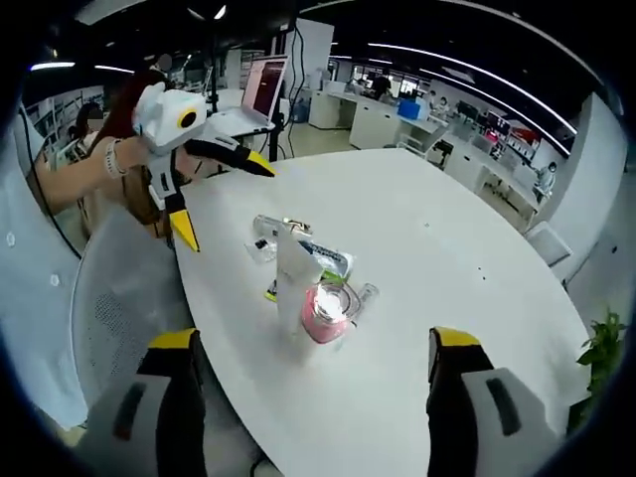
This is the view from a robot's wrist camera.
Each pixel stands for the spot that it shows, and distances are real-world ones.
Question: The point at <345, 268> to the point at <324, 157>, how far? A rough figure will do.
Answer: Approx. 513 mm.

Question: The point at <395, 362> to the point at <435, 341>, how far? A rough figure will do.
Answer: Approx. 233 mm.

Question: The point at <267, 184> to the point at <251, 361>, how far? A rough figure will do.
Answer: Approx. 458 mm.

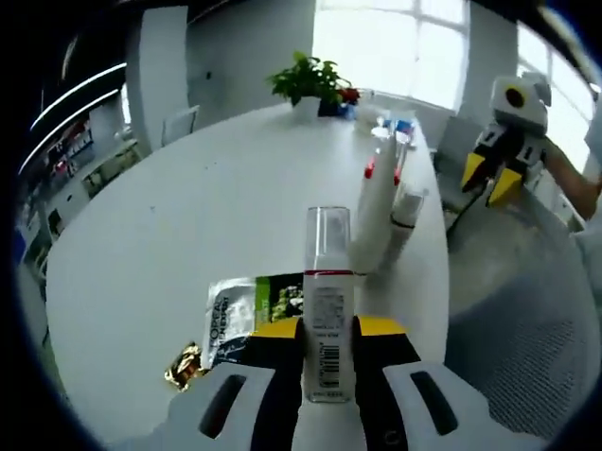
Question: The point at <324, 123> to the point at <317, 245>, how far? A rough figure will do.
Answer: Approx. 909 mm.

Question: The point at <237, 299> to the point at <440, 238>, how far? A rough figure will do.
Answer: Approx. 330 mm.

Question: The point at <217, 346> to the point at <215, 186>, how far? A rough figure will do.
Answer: Approx. 348 mm.

